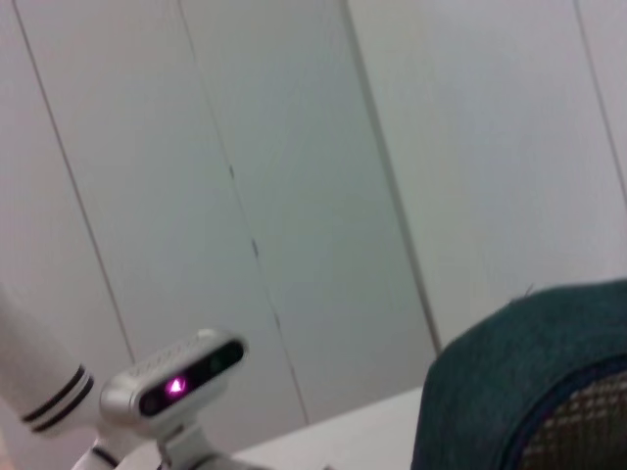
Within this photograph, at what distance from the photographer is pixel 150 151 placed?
139.3 cm

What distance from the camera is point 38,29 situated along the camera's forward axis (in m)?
1.364

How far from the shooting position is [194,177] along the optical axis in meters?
1.400

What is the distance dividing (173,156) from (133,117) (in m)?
0.126

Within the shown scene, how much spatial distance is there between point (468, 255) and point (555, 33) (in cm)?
50.3

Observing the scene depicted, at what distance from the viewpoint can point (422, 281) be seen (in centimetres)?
141.7

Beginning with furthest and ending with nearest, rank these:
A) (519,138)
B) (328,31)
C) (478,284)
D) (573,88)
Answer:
(328,31) → (478,284) → (519,138) → (573,88)

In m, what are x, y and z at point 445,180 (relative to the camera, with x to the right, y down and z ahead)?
(0.234, -0.106, 1.109)

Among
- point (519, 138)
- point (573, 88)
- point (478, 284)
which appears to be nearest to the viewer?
point (573, 88)

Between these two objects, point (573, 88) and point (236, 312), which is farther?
point (236, 312)

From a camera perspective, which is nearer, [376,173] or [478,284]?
[478,284]

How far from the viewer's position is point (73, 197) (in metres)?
1.390

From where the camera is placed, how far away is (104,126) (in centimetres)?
138.6

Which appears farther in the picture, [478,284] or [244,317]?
[244,317]

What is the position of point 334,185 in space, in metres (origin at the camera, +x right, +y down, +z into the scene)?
(0.035, -0.124, 1.410)

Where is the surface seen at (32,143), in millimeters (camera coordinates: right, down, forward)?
(-661, -217, 1378)

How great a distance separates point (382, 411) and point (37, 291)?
100.5 centimetres

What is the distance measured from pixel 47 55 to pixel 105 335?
66.2 cm

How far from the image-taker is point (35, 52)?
1.368 metres

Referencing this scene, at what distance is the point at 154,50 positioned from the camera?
4.522 feet

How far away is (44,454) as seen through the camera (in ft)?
4.777

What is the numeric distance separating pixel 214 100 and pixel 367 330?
2.163 ft

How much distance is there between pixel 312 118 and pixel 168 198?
388 millimetres
